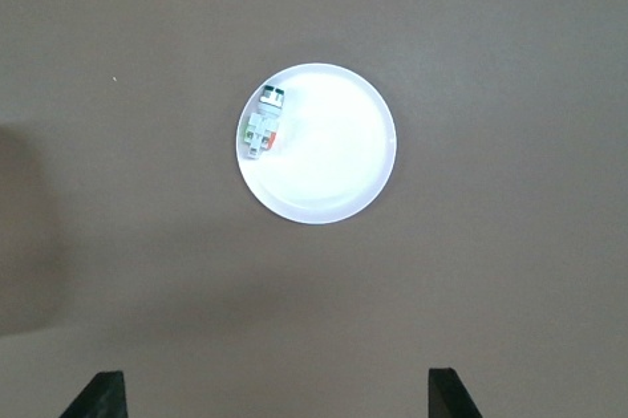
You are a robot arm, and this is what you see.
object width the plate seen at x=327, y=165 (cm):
18.4
